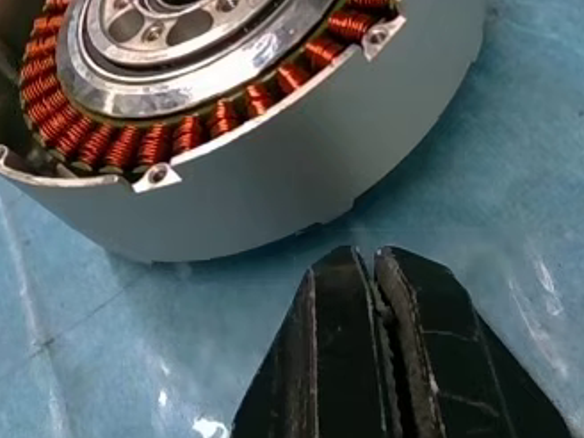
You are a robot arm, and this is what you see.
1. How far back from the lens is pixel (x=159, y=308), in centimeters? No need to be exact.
13 centimeters
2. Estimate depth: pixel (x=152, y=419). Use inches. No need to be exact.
5 inches
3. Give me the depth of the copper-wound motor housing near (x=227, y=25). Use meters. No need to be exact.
0.11 meters
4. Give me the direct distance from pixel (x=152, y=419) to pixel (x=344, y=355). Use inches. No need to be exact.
2 inches
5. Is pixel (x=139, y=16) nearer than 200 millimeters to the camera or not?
yes
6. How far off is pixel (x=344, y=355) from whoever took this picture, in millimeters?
70 millimeters
